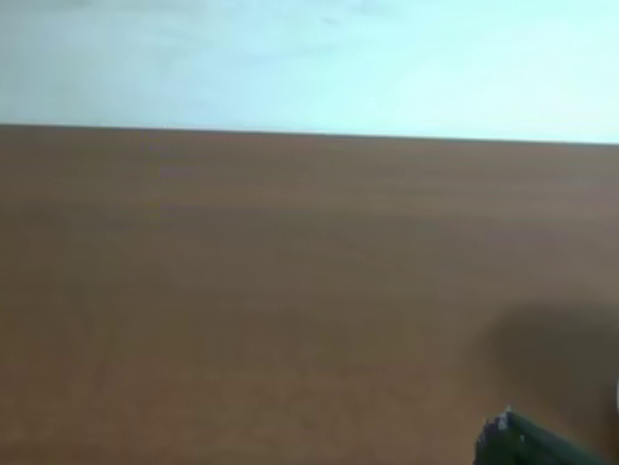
(1) Compute the depth of pixel (479, 388) in camera coordinates.
[a] 36 cm [b] 56 cm [c] 23 cm
Solution: a
(2) Compute the depth of pixel (489, 406) in camera coordinates.
[a] 20 cm [b] 35 cm
Solution: b
(3) Compute the depth of pixel (384, 80) in camera coordinates.
[a] 43 cm [b] 87 cm [c] 61 cm
Solution: c
(4) Compute the depth of pixel (133, 361) in camera coordinates.
[a] 20 cm [b] 34 cm [c] 58 cm [d] 12 cm
Solution: b
(5) Compute the depth of pixel (220, 80) in camera coordinates.
[a] 34 cm [b] 19 cm [c] 60 cm
Solution: c
